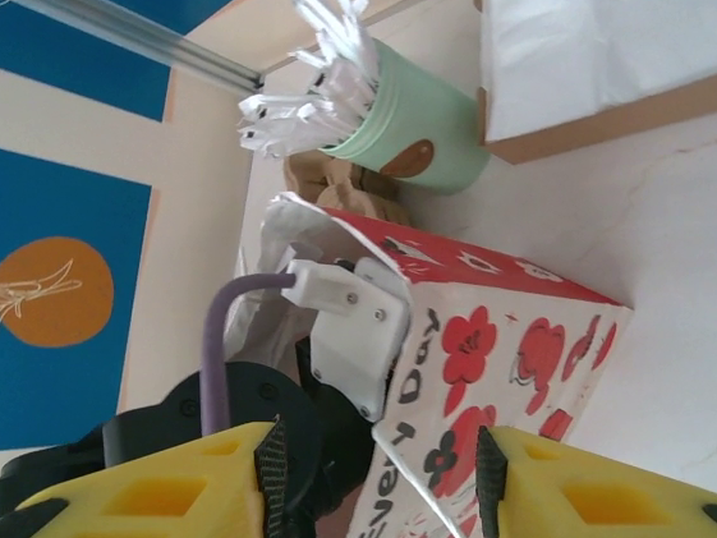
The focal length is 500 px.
Q1. How far away does the point at (x=77, y=194) sit from the point where this was shot (centimetres)? A rough figure will do. Reply in plain English.
A1. The point at (x=77, y=194) has a depth from the camera of 76 centimetres.

Q2. From where this photo was taken, how far away is the point at (x=175, y=390) (centimetres)? A rough figure will do. Reply in plain English.
A2. From the look of it, the point at (x=175, y=390) is 17 centimetres from the camera.

Q3. Depth to the point at (x=456, y=56), please. Measure in centimetres. A rough figure will do. Reply in plain English.
A3. Looking through the camera, the point at (x=456, y=56) is about 55 centimetres away.

